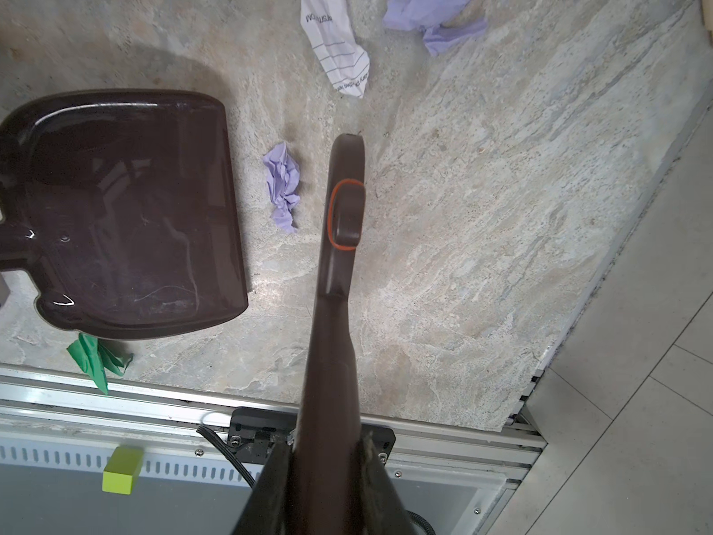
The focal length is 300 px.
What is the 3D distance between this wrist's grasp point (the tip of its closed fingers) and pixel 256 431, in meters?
0.275

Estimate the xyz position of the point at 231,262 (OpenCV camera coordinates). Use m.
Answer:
(-0.109, -0.003, 0.246)

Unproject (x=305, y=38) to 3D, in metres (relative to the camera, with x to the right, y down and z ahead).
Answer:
(-0.040, -0.156, 0.229)

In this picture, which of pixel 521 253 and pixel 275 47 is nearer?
pixel 275 47

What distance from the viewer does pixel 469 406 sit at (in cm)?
38.2

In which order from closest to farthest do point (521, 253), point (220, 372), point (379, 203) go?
point (379, 203), point (220, 372), point (521, 253)

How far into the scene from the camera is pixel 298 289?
0.288 m

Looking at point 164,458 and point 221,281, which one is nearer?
point 221,281

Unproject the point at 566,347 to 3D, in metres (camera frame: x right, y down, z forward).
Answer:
(0.273, 0.102, 0.434)

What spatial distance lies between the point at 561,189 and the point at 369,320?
0.210 m

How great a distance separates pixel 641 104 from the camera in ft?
0.984

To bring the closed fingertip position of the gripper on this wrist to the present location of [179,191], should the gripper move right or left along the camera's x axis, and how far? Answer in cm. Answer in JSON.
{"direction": "left", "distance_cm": 11.8}

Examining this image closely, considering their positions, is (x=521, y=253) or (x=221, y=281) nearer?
(x=221, y=281)

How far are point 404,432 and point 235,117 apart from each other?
351 mm

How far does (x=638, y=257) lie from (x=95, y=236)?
53.5cm

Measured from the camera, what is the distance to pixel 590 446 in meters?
0.382

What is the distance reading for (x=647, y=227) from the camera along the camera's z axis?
389 millimetres

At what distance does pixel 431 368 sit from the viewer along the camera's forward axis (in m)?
0.351

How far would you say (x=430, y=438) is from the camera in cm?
36.4

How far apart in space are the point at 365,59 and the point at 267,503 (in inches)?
9.96

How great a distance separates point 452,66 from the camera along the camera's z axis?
0.257 meters

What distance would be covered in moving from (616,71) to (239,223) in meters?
0.330

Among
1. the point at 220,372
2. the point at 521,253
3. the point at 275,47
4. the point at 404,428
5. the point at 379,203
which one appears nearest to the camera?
the point at 275,47

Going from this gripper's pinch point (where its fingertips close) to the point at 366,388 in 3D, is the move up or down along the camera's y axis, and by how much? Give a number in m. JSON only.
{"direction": "down", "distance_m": 0.075}

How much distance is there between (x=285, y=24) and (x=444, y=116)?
138 mm

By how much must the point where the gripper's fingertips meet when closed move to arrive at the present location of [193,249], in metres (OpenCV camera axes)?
(-0.117, -0.070, 0.137)

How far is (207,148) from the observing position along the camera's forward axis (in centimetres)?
21.4
